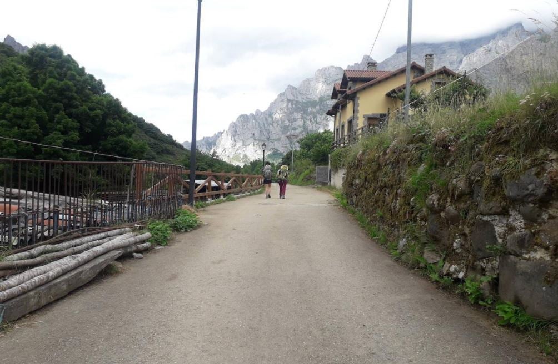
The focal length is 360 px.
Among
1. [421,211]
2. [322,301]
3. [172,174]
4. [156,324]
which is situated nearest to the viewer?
[156,324]

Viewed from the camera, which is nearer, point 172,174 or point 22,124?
point 172,174

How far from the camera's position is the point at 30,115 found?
59.2ft

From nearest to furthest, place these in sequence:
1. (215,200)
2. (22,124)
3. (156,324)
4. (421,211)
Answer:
(156,324) < (421,211) < (215,200) < (22,124)

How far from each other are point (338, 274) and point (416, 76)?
85.3 feet

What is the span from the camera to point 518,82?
4.96 metres

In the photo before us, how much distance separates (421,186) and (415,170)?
2.01 feet

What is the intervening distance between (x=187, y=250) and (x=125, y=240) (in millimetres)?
1266

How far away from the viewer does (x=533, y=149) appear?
12.1 ft

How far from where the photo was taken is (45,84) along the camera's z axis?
19.7m

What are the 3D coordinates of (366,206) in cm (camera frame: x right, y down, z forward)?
(228, 63, 927)

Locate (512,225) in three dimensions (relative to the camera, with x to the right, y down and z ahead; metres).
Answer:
(2.40, 0.44, 3.66)

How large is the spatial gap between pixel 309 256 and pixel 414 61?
77.4ft

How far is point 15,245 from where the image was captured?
4684 mm

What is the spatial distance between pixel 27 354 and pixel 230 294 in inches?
84.5

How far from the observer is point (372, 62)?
34656mm

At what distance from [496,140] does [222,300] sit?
3.81 meters

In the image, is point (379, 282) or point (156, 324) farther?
point (379, 282)

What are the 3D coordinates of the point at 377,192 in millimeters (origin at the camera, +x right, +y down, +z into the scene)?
(2304, 242, 8352)

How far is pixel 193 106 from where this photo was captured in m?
11.4

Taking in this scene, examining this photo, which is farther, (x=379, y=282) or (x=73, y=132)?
(x=73, y=132)

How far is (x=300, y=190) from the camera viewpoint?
27188 millimetres

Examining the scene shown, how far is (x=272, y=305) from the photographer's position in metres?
4.20
